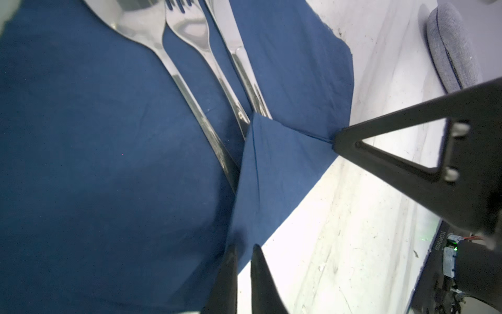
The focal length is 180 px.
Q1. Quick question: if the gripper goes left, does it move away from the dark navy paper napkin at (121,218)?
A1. No

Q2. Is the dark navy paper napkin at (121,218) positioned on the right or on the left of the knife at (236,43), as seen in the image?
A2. left

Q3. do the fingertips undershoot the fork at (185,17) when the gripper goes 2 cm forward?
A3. Yes

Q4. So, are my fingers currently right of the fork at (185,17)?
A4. Yes

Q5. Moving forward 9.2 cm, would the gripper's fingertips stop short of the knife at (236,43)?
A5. No

